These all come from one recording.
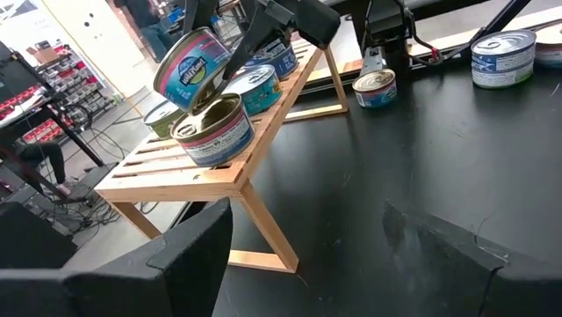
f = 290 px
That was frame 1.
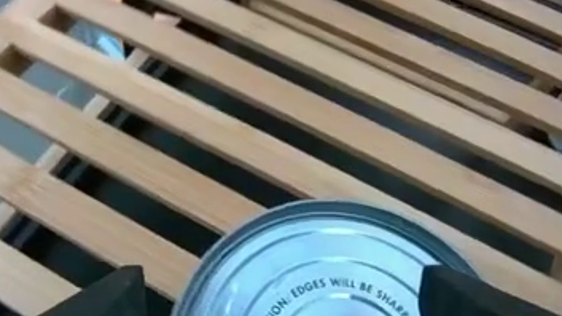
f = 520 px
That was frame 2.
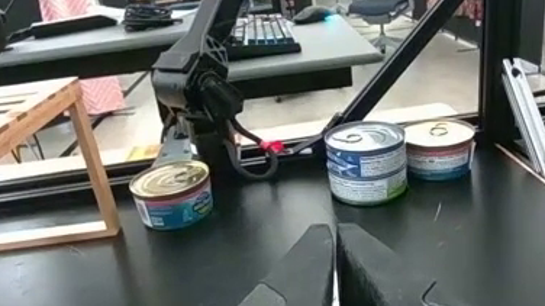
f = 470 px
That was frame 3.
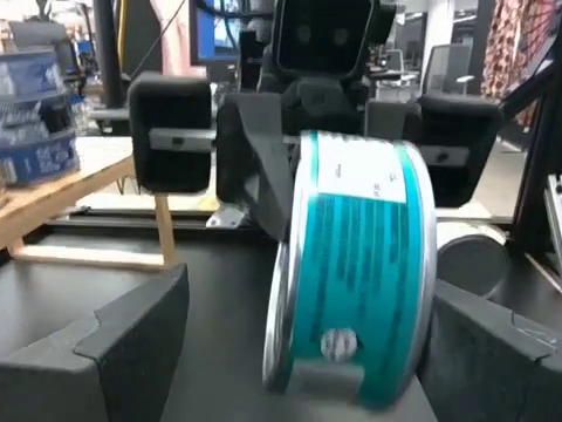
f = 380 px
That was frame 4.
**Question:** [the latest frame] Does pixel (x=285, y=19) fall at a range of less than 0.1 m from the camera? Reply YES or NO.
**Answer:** NO

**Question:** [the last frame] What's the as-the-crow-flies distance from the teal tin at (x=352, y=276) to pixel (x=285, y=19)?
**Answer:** I get 0.151 m.

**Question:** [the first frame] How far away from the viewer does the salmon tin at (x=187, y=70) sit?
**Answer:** It's 0.264 m away.

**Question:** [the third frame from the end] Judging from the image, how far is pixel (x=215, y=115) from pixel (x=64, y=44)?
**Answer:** Roughly 0.068 m in a straight line.

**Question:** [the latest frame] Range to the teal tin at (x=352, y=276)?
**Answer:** Somewhere near 0.082 m.

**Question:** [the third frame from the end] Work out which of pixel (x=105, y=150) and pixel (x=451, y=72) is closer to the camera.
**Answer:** Pixel (x=105, y=150), it seems.

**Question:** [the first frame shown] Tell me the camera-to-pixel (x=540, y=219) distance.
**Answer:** Roughly 0.294 m from the viewpoint.

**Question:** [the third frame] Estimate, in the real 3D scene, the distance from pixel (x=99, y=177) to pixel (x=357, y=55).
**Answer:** ~0.547 m

